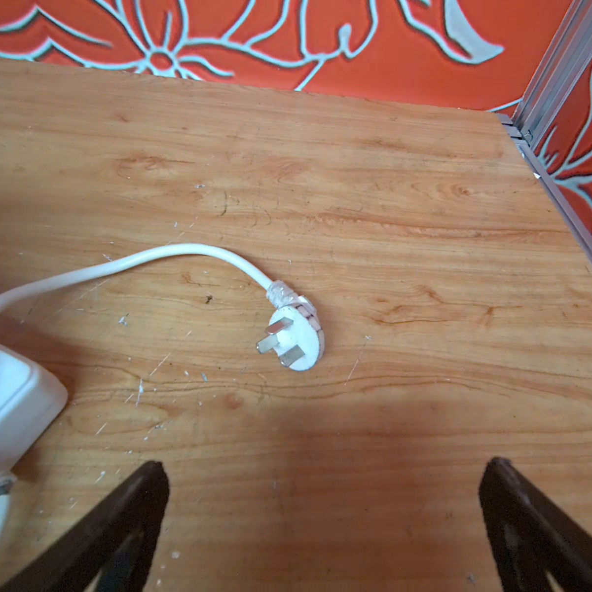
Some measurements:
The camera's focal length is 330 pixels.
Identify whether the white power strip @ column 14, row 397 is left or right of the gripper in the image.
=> Going by the photo, left.
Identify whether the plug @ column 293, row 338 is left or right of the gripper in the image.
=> Going by the photo, left.
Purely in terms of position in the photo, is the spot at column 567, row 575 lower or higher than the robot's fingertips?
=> In the photo, the spot at column 567, row 575 appears lower than the robot's fingertips.
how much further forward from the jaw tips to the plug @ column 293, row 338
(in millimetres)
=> 81 mm forward.
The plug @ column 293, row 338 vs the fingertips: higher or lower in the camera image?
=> The plug @ column 293, row 338 is higher in the camera image.
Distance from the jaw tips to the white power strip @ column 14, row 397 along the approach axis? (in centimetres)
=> Around 4.0 cm to go.
